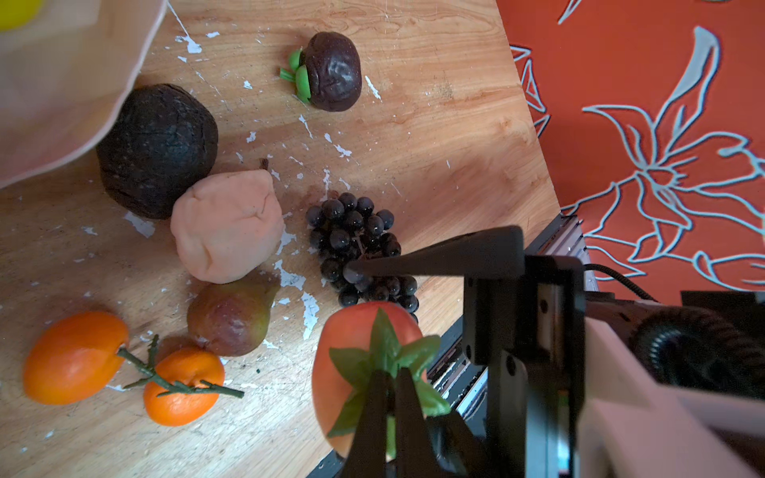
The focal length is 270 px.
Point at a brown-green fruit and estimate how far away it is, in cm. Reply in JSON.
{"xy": [229, 311], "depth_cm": 16.9}
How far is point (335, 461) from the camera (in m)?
0.24
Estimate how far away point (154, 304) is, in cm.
18.6
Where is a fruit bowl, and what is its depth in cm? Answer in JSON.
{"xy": [73, 57], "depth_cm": 15.9}
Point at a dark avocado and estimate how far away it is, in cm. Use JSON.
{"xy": [157, 150], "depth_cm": 15.6}
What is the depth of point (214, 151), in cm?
18.5
